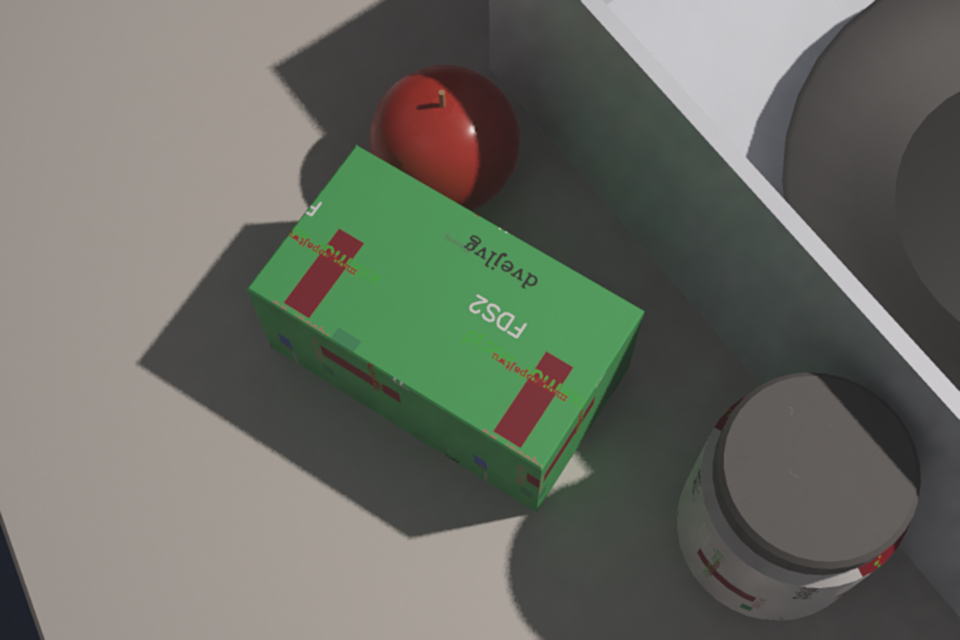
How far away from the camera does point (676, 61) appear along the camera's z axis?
63.3 cm

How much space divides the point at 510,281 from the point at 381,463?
100mm

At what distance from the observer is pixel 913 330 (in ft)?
1.876

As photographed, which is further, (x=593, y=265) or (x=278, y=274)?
(x=593, y=265)

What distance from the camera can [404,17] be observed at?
0.646 meters

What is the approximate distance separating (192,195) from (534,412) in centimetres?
20.3

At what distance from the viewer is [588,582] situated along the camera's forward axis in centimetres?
54.8

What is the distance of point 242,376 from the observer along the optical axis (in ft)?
1.908

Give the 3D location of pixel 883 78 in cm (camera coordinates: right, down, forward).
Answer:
(18.0, -10.8, 61.4)

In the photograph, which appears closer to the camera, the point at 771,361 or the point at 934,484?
the point at 934,484

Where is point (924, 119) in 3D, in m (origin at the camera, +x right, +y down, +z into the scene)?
(0.199, -0.090, 0.616)

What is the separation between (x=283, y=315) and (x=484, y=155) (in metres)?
0.108

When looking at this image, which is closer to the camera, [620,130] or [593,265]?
[620,130]

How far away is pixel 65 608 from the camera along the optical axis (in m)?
0.547

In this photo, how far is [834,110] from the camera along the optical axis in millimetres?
604

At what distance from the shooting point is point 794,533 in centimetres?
45.9

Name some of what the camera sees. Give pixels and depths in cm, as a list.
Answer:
- box (446,325): 51.9 cm

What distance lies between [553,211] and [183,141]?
0.559ft
